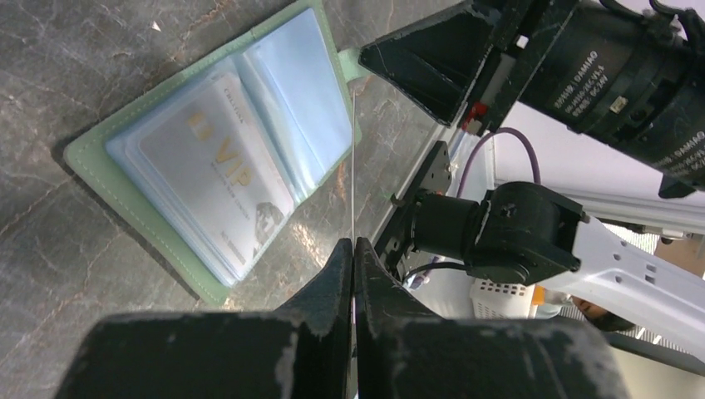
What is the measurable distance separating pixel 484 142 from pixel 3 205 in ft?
1.816

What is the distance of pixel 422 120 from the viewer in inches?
14.97

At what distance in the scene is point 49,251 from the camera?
129 millimetres

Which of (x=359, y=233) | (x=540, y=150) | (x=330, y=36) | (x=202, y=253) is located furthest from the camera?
(x=540, y=150)

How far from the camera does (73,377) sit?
3.0 cm

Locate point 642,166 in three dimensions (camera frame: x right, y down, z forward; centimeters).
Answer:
(44.5, -5.3, 55.8)

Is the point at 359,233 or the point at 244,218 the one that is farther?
the point at 359,233

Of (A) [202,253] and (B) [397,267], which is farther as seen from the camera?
(B) [397,267]

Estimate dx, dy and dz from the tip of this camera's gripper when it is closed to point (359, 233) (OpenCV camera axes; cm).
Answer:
(0.3, 0.9, 16.1)

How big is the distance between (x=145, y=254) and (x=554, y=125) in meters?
0.586

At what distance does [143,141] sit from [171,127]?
0.51 inches

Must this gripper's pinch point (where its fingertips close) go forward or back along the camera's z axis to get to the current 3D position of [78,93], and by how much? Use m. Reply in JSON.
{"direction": "back", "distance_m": 0.021}

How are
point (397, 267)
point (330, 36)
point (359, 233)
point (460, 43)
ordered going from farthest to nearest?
point (397, 267), point (359, 233), point (330, 36), point (460, 43)

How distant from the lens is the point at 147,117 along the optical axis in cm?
14.0

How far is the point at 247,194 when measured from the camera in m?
0.185

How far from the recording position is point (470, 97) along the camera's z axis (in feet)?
0.660

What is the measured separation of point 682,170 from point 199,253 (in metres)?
0.235

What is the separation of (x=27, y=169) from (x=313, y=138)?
13.7 cm

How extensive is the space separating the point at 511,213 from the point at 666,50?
0.165 m

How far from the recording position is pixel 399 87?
0.764 feet

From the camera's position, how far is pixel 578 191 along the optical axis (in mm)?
648

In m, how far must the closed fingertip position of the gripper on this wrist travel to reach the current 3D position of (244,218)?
0.068

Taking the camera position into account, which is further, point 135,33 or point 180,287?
point 180,287

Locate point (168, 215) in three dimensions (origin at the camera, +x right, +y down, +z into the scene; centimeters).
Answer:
(-8.1, 0.6, 15.2)

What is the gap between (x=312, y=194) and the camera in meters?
0.249

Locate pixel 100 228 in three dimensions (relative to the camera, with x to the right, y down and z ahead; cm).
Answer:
(-10.2, 1.1, 14.1)

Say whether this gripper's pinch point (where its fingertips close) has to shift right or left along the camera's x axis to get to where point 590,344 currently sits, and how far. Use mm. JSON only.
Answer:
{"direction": "right", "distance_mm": 23}
